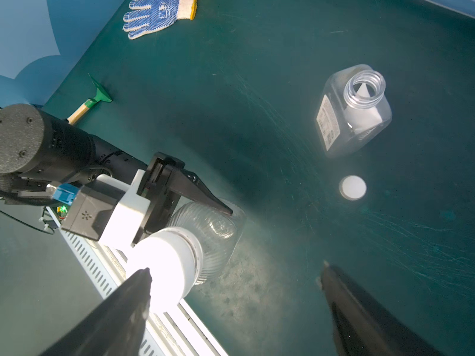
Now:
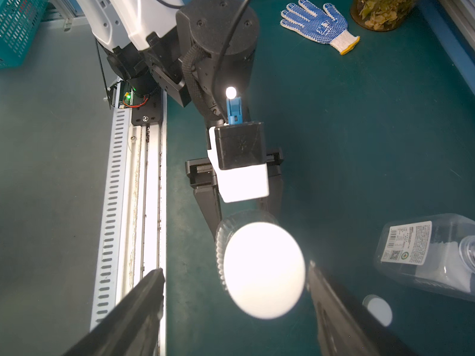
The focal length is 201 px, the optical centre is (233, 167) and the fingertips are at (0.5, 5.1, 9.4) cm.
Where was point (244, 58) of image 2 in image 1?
[50, 146]
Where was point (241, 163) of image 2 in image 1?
[104, 223]
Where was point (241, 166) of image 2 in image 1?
[106, 224]
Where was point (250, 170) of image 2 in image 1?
[115, 218]
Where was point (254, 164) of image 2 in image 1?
[112, 211]
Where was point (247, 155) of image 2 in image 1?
[100, 214]
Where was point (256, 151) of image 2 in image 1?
[103, 204]
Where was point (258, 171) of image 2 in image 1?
[121, 213]
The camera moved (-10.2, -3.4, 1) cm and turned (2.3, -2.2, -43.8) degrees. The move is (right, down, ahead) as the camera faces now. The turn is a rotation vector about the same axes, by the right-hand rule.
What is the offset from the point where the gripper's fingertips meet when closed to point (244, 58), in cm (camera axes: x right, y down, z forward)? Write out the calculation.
In image 1: (50, 146)
Lens distortion: small
With the camera's turn undone = (50, 146) rotated by (-2.3, 2.2, 43.8) degrees = (125, 41)
Shift in x = 125 − 244 = -119 px
Pixels from centre = 125 − 233 = -108 px
Depth = (focal length × move right − pixels from centre × move ahead) / shift = (201 × (-10.2) − (-108) × 1) / (-119) = (-2050.2 − (-108)) / (-119) = -1942.2 / (-119) = 16.3 cm
Right of the camera ≈ 0.9 cm
Down from the camera ≈ -8.2 cm
From the fingertips = (right, down, depth) − fingertips = (0.9, -8.2, 16.3) − (0.5, 5.1, 9.4) = (0.4, -13.3, 6.9) cm
Between the fingers? no
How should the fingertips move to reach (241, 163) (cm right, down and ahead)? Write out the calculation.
In image 1: (104, 223)
Lens distortion: small
With the camera's turn undone = (104, 223) rotated by (-2.3, 2.2, 43.8) degrees = (108, 129)
Shift in x = 108 − 241 = -133 px
Pixels from centre = 108 − 233 = -125 px
Depth = (focal length × move right − pixels from centre × move ahead) / shift = (201 × (-10.2) − (-125) × 1) / (-133) = (-2050.2 − (-125)) / (-133) = -1925.2 / (-133) = 14.5 cm
Right of the camera = (x − centre x) × depth / focal length = (241 − 233) × 14.5 / 201 = 0.6 cm
Down from the camera = (y − centre y) × depth / focal length = (163 − 167) × 14.5 / 201 = -0.3 cm
From the fingertips = (right, down, depth) − fingertips = (0.6, -0.3, 14.5) − (0.5, 5.1, 9.4) = (0.1, -5.4, 5.1) cm
Between the fingers? no
